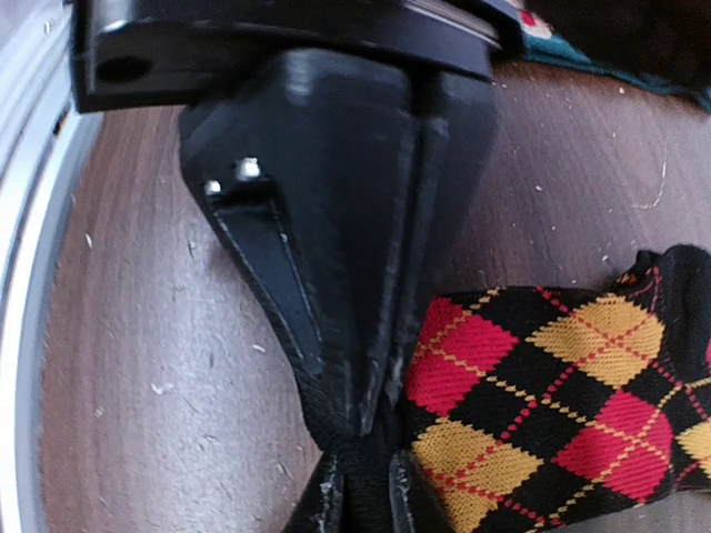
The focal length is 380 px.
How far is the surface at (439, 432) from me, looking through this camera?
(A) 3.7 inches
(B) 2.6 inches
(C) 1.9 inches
A
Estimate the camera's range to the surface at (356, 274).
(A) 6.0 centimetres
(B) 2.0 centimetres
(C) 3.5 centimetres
A
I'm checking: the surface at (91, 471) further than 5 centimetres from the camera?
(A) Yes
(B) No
A
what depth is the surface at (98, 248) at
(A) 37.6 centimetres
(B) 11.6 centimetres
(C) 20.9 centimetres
B
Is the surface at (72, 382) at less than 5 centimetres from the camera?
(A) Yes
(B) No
B
